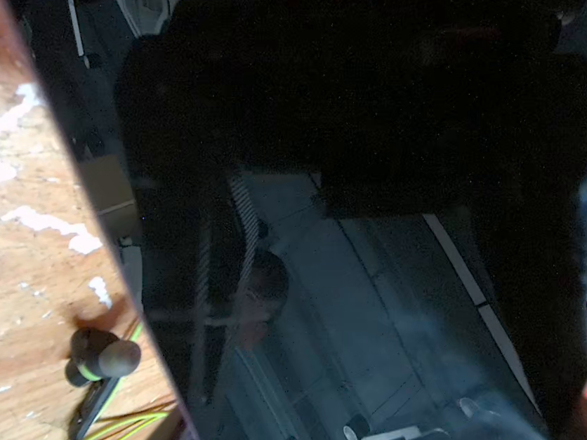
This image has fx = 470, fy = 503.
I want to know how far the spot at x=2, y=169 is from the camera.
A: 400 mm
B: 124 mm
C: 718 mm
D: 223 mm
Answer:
B
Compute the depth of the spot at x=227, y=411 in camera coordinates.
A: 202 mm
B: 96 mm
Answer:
B
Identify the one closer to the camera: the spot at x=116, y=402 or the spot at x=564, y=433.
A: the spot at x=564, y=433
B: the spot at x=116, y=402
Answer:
A
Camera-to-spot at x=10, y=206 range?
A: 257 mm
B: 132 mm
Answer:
B
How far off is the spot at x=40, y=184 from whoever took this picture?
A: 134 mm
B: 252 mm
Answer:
A
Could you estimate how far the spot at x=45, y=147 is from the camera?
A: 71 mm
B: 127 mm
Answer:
B
